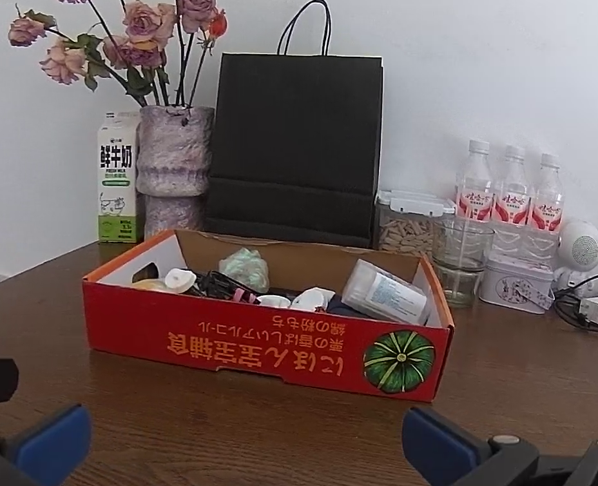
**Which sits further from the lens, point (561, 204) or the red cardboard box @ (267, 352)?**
Point (561, 204).

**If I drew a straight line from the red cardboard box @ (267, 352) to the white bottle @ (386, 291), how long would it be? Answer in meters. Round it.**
0.13 meters.

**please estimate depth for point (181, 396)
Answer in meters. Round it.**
0.37 meters.

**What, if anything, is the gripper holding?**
Nothing

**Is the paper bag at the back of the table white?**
No, it's black

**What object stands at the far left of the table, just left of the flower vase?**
A milk carton

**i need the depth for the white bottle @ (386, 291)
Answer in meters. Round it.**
0.46 meters.

